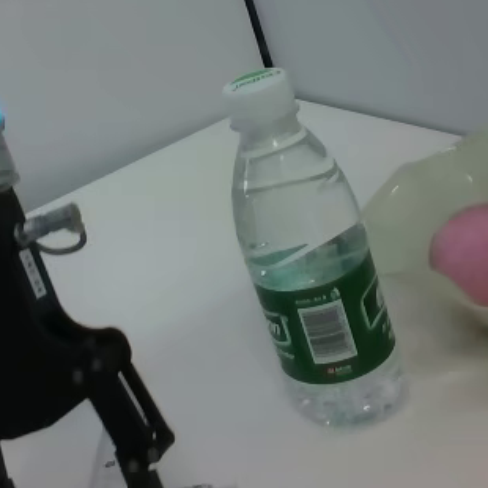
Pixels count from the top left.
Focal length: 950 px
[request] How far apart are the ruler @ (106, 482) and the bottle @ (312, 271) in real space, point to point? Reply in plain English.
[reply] A string stretched from the ruler to the bottle would measure 16.1 cm.
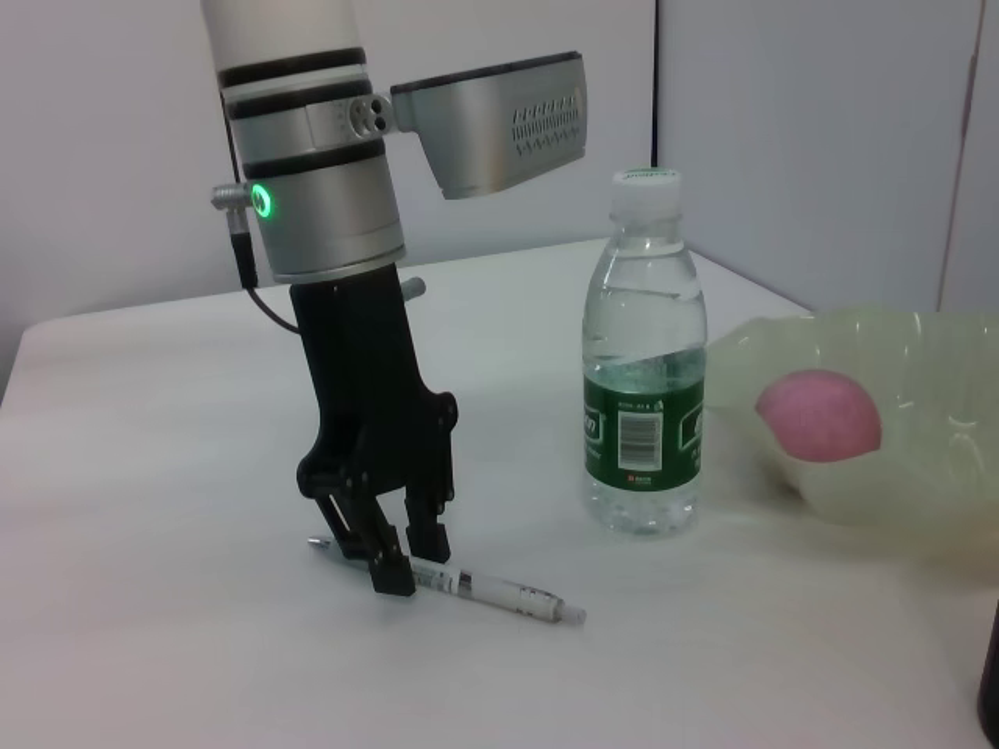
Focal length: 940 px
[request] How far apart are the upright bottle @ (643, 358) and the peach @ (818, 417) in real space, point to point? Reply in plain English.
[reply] A string stretched from the upright bottle to the peach would measure 11.1 cm.
